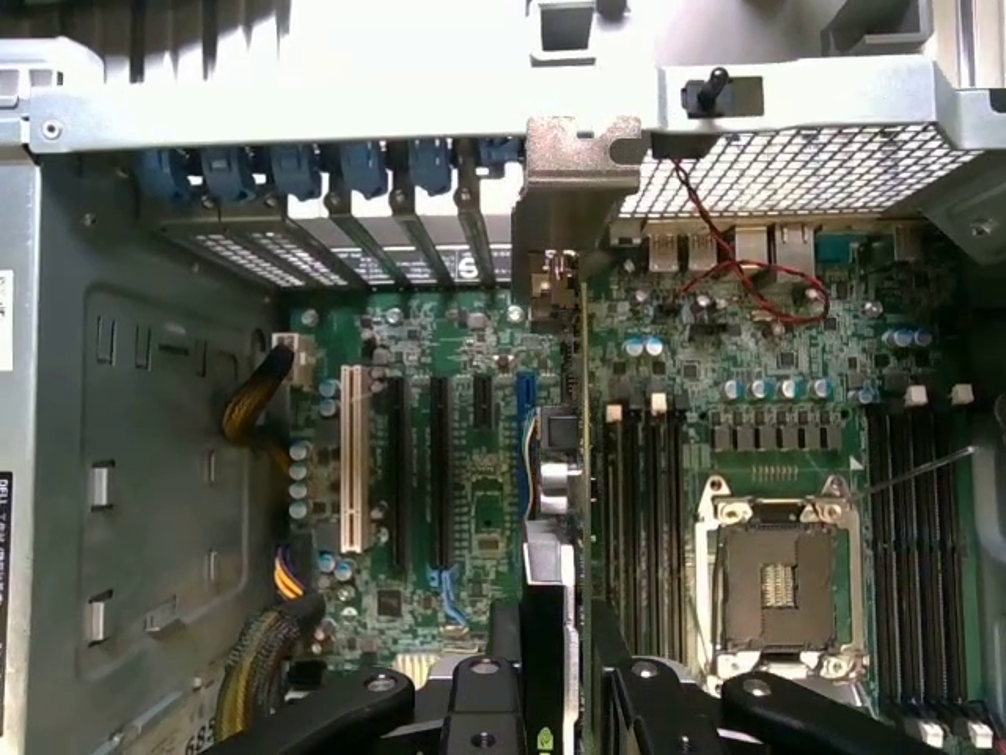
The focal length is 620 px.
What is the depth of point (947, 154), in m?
0.20
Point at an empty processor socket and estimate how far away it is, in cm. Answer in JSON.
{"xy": [782, 582], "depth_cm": 28.6}
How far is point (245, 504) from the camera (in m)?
0.27
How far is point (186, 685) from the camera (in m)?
0.22
